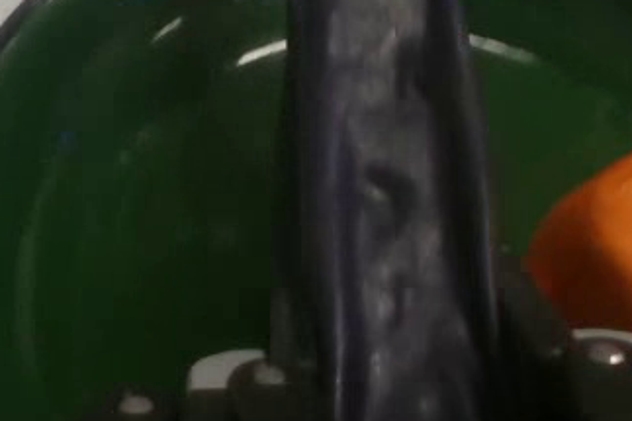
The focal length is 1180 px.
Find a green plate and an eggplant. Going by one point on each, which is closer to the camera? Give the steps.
Green plate: at (90, 247), depth ≈ 26.7 cm
Eggplant: at (386, 233), depth ≈ 16.9 cm
Compare the depths: 16.9 < 26.7
Answer: eggplant
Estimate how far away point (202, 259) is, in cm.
26.9
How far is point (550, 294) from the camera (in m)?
0.242
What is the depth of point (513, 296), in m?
0.164
